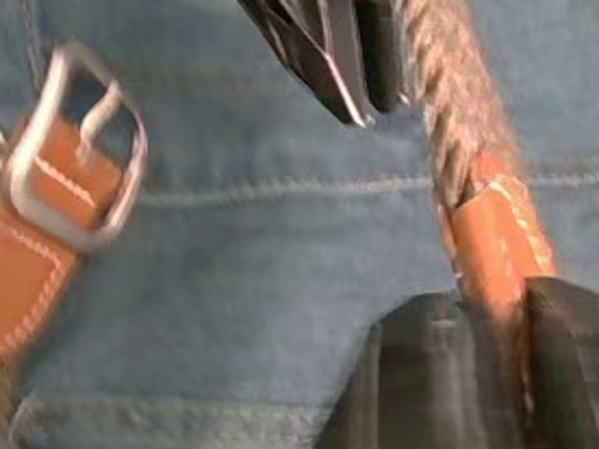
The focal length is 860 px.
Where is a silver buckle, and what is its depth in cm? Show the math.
Location: (27, 202)
Edges: (26, 126), (143, 175)
Span in the image = sqrt((143 - 26)^2 + (175 - 126)^2) = 127 px
Real span ≈ 3.2 cm
Distance from the camera = focal length * real span / span in the image = 860 * 3.2 / 127 = 21.7 cm
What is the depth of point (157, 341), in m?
0.222
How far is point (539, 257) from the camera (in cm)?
10.1
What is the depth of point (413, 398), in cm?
7.4
